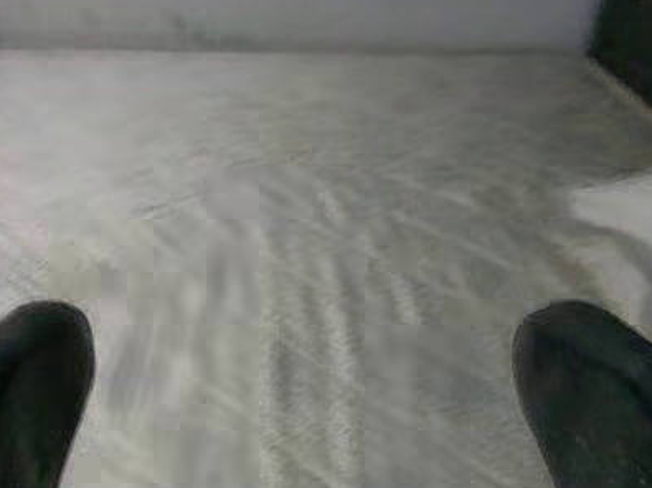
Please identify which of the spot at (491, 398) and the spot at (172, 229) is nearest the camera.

Of the spot at (491, 398) and the spot at (172, 229), the shallower in depth is the spot at (491, 398).

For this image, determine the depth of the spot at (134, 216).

The camera is separated from the spot at (134, 216) by 82.6 centimetres.

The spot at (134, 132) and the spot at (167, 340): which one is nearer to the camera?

Checking the spot at (134, 132) against the spot at (167, 340), the one with less depth is the spot at (167, 340).

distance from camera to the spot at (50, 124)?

From where the picture was taken, the spot at (50, 124) is about 105.1 centimetres away.

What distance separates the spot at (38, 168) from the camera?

The spot at (38, 168) lies at roughly 92.5 centimetres from the camera.

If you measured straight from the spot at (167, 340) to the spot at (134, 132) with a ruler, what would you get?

The vector from the spot at (167, 340) to the spot at (134, 132) has a length of 50.9 centimetres.

